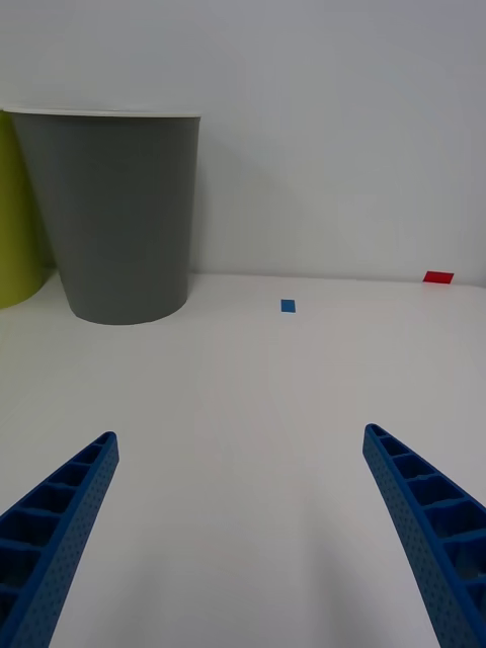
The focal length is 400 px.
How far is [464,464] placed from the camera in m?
0.299

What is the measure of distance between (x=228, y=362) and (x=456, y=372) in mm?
237

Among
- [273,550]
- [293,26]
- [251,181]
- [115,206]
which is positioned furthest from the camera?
[251,181]

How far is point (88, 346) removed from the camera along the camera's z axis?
45.8 cm

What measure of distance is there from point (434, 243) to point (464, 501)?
0.550m

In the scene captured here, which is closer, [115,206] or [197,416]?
[197,416]

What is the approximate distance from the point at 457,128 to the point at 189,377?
1.497 feet

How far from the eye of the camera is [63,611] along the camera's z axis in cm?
22.1

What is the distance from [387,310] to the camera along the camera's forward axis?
0.535 meters

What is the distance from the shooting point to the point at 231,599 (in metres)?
0.223

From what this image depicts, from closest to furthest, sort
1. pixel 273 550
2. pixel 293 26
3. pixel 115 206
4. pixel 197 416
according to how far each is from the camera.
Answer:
pixel 273 550 < pixel 197 416 < pixel 115 206 < pixel 293 26

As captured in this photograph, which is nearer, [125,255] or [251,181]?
[125,255]

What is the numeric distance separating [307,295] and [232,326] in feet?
0.463

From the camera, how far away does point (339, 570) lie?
9.15 inches

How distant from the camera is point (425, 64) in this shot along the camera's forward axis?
1.551 ft

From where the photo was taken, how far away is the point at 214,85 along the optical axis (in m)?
0.514

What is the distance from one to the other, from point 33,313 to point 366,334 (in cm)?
43.1

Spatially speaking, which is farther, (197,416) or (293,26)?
(293,26)

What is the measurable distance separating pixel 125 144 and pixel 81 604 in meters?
0.374

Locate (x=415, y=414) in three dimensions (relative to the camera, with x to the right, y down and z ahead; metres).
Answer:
(0.157, 0.078, 0.352)

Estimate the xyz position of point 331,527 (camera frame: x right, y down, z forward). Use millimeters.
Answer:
(60, 130, 257)

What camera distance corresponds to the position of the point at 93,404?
37.5 cm

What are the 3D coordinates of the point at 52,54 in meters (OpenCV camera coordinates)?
(-0.248, -0.363, 0.523)
